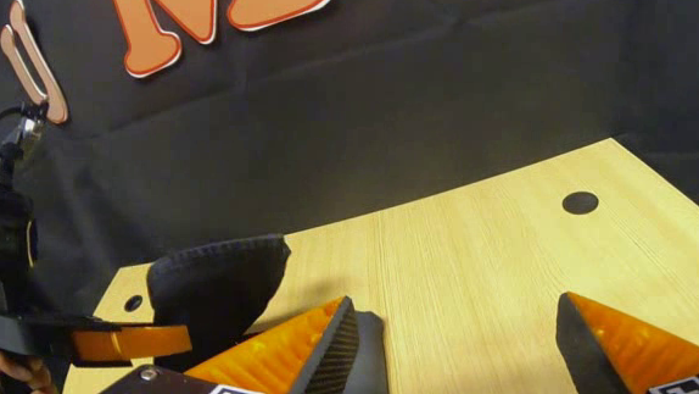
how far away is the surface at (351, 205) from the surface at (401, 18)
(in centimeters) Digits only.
37.0

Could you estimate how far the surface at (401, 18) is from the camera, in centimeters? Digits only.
47.9

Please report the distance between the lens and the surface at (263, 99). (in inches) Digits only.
22.5

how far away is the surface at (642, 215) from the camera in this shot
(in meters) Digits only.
0.436

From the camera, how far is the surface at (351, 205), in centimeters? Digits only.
70.2

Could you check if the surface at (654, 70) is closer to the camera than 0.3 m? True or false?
False.

